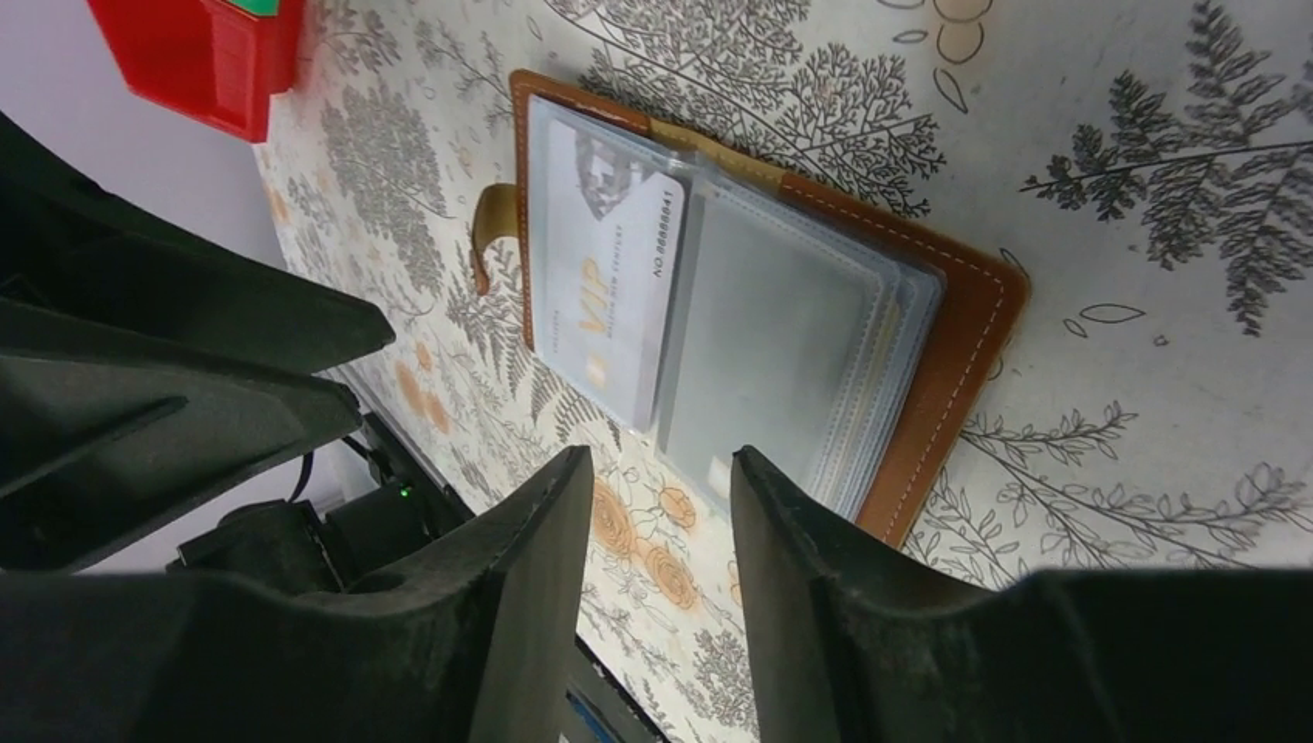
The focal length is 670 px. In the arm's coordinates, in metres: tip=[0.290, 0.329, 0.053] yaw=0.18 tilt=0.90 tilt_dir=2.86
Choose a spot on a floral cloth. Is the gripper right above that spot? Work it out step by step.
Floral cloth: pixel (1083, 132)
Spot straight below the gripper: (756, 409)
Offset right in the picture ≈ 0.052 m
Offset up in the picture ≈ 0.071 m
Picture right, in the arm's axes = (cos(yaw), sin(yaw)) = (cos(0.18), sin(0.18)) = (0.984, 0.179)
Picture up, in the arm's axes = (-sin(yaw), cos(yaw)) = (-0.179, 0.984)
Move = offset right · picture right + offset up · picture up = 0.052 · (0.984, 0.179) + 0.071 · (-0.179, 0.984) = (0.038, 0.079) m
Target = tip + move = (0.290, 0.329) + (0.038, 0.079) = (0.328, 0.408) m
Length of the move = √(0.038² + 0.079²) = 0.088 m
Lined up (within 0.02 m)? 0.088 ≥ 0.02, so no
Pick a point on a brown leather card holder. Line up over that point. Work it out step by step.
Brown leather card holder: pixel (987, 290)
Spot straight below the gripper: (756, 409)
Offset right in the picture ≈ 0.044 m
Offset up in the picture ≈ 0.043 m
Picture right, in the arm's axes = (cos(yaw), sin(yaw)) = (cos(0.18), sin(0.18)) = (0.984, 0.179)
Picture up, in the arm's axes = (-sin(yaw), cos(yaw)) = (-0.179, 0.984)
Move = offset right · picture right + offset up · picture up = 0.044 · (0.984, 0.179) + 0.043 · (-0.179, 0.984) = (0.036, 0.050) m
Target = tip + move = (0.290, 0.329) + (0.036, 0.050) = (0.326, 0.379) m
Length of the move = √(0.036² + 0.050²) = 0.062 m
Lined up already (within 0.02 m)? 0.062 ≥ 0.02, so no
